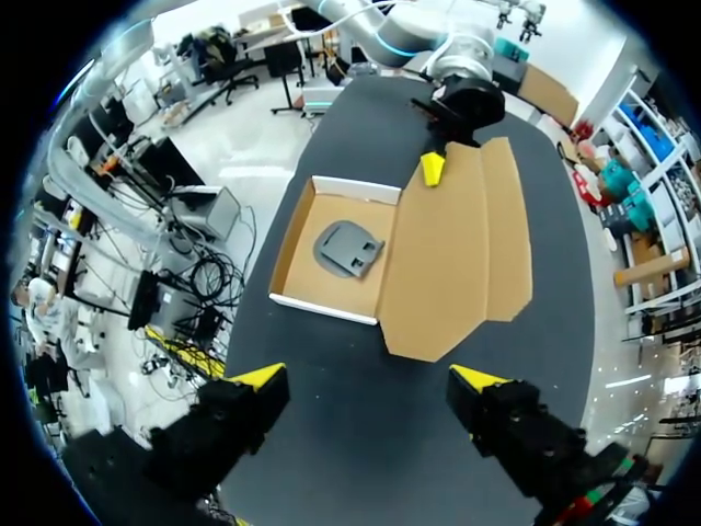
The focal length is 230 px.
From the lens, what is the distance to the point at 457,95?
0.641ft

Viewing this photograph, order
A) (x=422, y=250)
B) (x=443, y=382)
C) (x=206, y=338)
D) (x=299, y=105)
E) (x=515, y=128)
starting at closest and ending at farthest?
(x=422, y=250) → (x=443, y=382) → (x=515, y=128) → (x=206, y=338) → (x=299, y=105)

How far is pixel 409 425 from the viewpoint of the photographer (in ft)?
0.89

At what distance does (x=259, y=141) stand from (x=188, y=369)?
5.438 feet

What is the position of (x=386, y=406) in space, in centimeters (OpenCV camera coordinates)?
(2.7, 17.1, 28.0)

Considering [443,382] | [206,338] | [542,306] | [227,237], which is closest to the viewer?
[443,382]

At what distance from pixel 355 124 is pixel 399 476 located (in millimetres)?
669

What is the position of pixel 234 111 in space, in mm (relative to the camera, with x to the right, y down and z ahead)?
(-1362, -1760, 1597)

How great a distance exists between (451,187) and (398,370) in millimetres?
241

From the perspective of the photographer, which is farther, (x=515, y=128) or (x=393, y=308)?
(x=515, y=128)

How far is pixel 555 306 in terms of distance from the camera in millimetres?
325

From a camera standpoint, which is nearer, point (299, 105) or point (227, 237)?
point (227, 237)

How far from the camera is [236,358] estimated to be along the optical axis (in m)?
0.29

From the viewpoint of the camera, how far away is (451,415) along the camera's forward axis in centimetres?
27.6

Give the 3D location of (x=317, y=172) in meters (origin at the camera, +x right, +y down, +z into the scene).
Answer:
(-0.090, -0.199, 0.383)

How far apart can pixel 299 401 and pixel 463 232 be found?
11.47 inches

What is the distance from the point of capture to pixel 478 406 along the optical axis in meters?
0.07

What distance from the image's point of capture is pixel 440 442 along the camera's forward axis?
0.26 m

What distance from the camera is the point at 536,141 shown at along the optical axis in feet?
1.54

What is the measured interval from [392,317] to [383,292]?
1.89 inches

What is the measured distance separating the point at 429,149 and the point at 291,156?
4.626 ft

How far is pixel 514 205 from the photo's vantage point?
14.6 cm
